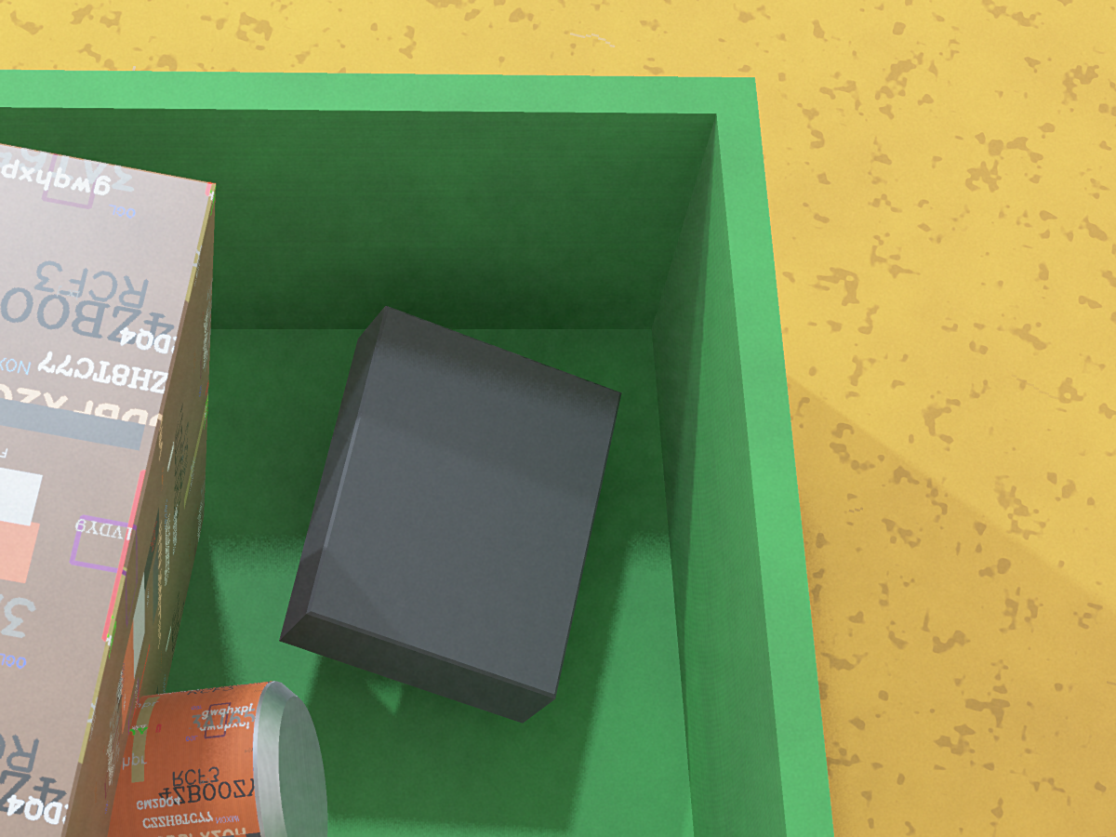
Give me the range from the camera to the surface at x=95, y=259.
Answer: Approximately 68.9 centimetres
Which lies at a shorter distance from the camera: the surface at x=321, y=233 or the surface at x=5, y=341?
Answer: The surface at x=5, y=341
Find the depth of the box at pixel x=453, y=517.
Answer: Approximately 81.6 centimetres
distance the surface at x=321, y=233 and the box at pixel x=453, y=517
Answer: Approximately 8.7 centimetres
